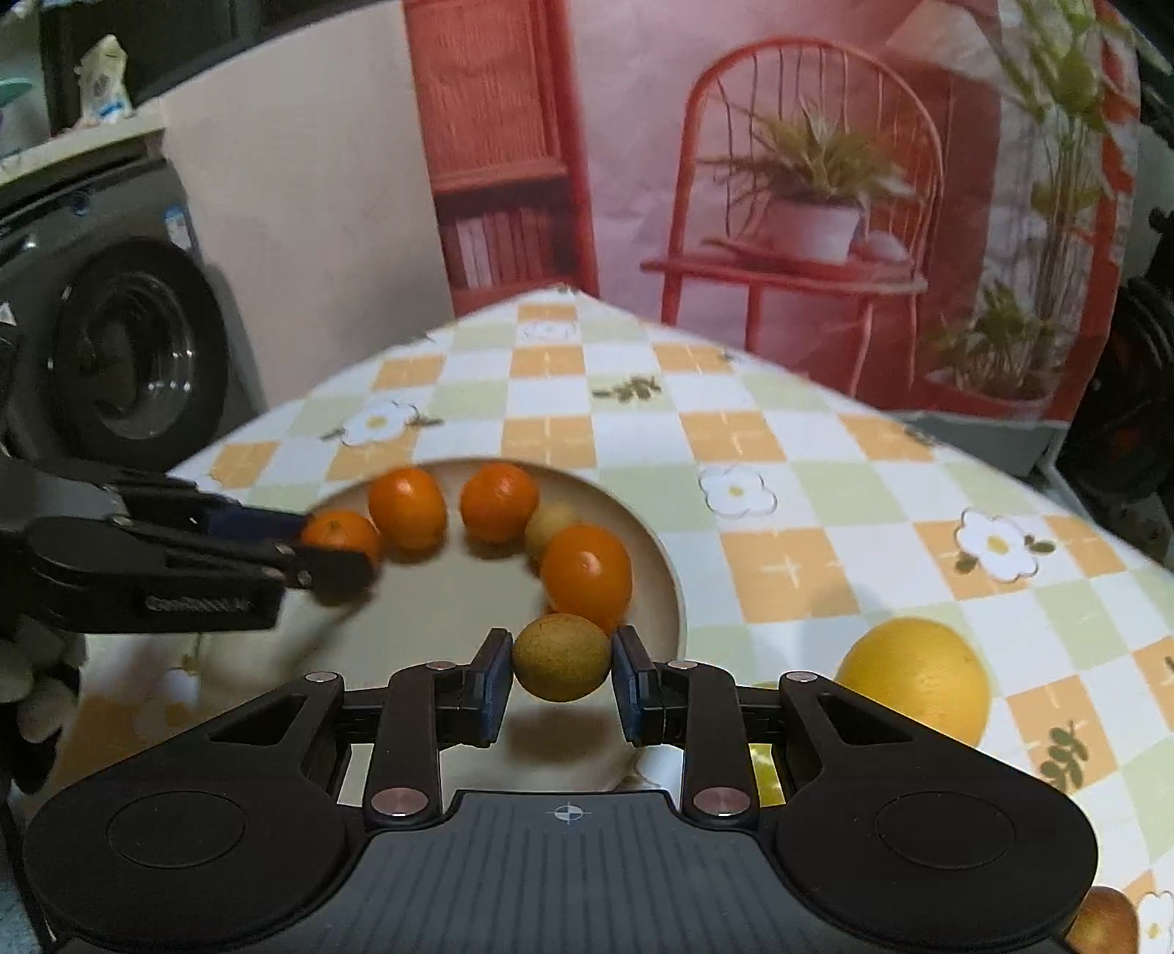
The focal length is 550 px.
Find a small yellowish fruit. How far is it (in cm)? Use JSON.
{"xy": [551, 525], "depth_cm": 22.9}
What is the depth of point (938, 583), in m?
0.216
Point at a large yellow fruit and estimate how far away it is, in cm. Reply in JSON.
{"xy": [918, 679], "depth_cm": 13.1}
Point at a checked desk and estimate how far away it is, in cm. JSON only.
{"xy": [793, 470], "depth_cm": 28.7}
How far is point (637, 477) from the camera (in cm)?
29.2
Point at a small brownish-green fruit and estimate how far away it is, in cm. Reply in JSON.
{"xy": [562, 666], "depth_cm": 12.9}
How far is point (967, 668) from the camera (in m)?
0.128
